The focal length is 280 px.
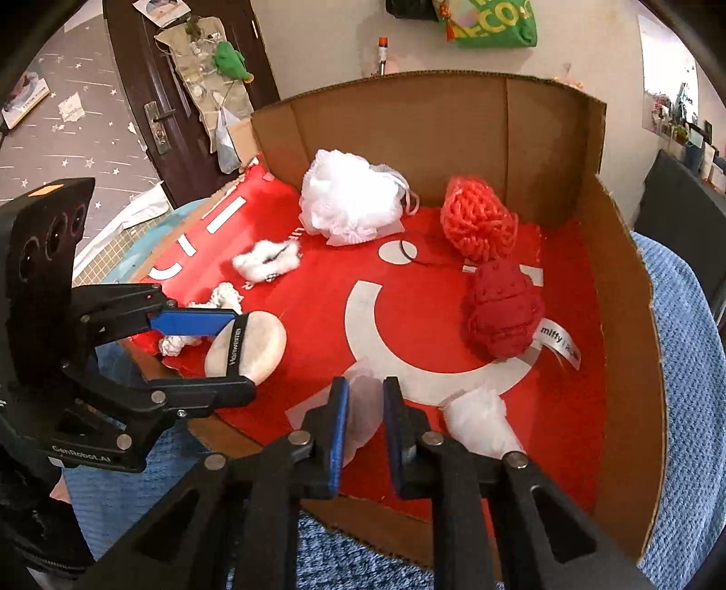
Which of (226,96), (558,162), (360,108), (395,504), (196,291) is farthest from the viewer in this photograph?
(226,96)

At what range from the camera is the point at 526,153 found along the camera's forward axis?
0.171 meters

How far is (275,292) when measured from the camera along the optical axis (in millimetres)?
219

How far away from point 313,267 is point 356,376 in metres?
0.122

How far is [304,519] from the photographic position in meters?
0.111

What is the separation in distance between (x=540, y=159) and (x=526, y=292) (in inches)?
5.23

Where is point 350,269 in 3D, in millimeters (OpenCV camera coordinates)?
(-11, -36, 219)

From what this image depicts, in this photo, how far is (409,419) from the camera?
9.2cm

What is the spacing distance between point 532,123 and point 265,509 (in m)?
0.267

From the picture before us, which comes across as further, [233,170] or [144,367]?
[233,170]

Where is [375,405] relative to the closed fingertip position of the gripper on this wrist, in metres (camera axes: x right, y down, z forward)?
(0.005, 0.007, -0.001)

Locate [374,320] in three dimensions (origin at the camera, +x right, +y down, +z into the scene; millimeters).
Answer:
(7, 3, 182)

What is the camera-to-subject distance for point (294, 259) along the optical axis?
22.8 cm

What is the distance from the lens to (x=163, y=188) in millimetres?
847

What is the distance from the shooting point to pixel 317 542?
0.338 feet

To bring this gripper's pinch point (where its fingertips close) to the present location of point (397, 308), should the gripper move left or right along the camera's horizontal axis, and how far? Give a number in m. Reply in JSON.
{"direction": "right", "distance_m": 0.021}

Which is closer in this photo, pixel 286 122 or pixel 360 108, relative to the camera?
pixel 360 108

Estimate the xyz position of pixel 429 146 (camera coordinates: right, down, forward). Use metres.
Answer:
(0.058, -0.150, 0.210)

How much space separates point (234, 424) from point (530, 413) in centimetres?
16.4

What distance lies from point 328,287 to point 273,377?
0.265ft

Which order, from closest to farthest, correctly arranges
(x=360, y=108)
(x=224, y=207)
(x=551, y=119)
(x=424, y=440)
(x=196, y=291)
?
(x=424, y=440) → (x=551, y=119) → (x=360, y=108) → (x=196, y=291) → (x=224, y=207)

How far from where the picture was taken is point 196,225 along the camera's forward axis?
244mm

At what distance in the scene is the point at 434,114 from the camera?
0.183 meters

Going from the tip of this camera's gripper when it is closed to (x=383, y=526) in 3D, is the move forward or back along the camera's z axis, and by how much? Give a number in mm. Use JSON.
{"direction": "back", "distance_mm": 46}

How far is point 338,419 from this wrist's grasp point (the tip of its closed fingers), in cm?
4.1

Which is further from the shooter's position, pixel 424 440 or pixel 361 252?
pixel 361 252

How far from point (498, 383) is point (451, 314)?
2.21 inches
